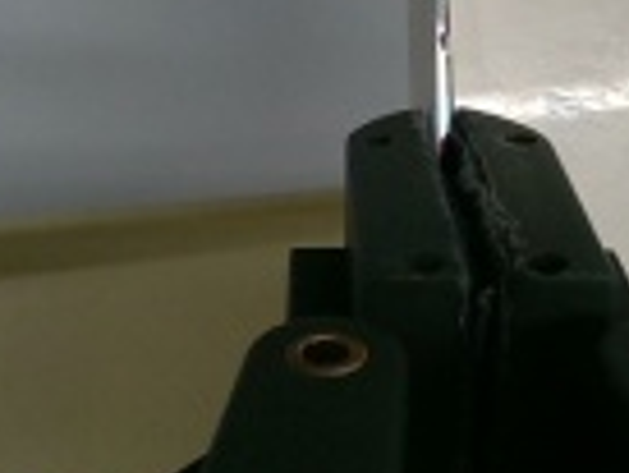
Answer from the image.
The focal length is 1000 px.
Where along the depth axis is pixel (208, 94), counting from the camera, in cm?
23.2 centimeters
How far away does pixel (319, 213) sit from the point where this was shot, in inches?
8.6 inches
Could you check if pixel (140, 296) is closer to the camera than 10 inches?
yes
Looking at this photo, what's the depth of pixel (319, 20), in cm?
26.1 centimeters
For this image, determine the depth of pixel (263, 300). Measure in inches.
8.3 inches
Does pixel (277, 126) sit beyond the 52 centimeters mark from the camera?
no
